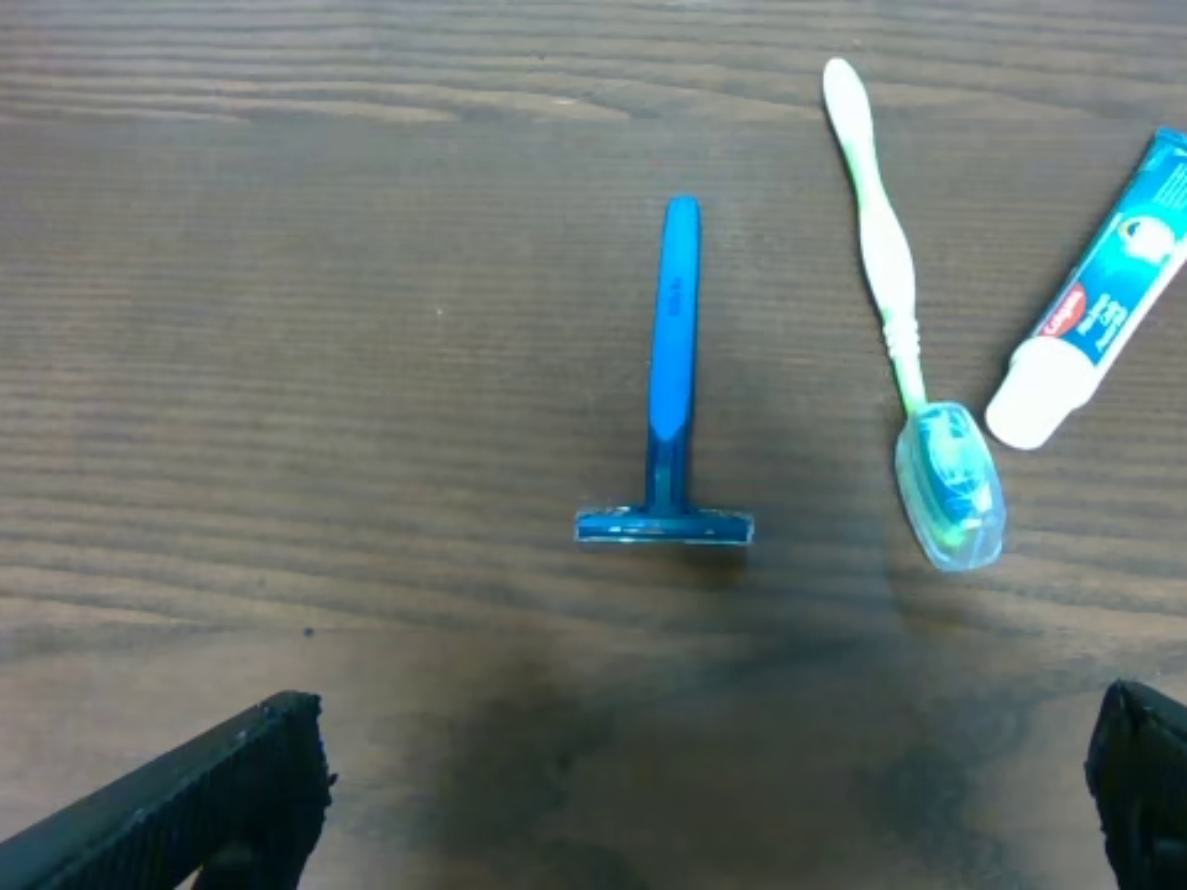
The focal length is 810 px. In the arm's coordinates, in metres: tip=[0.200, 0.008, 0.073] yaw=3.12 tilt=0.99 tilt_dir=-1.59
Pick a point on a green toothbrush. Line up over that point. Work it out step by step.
Green toothbrush: at (950, 493)
Going straight down, the gripper lands at: (687, 814)
Gap right in the picture: about 0.060 m
Gap up in the picture: about 0.065 m
Picture right, in the arm's axes = (cos(yaw), sin(yaw)) = (cos(3.12), sin(3.12)) = (-1.000, 0.022)
Picture up, in the arm's axes = (-sin(yaw), cos(yaw)) = (-0.022, -1.000)
Move = gap right * picture right + gap up * picture up = 0.060 * (-1.000, 0.022) + 0.065 * (-0.022, -1.000) = (-0.061, -0.064) m
Goal = tip + move = (0.200, 0.008) + (-0.061, -0.064) = (0.139, -0.056) m
Distance to move = sqrt((-0.061)^2 + (-0.064)^2) = 0.088 m
Lined up already (within 0.02 m)? 0.088 >= 0.02, so no
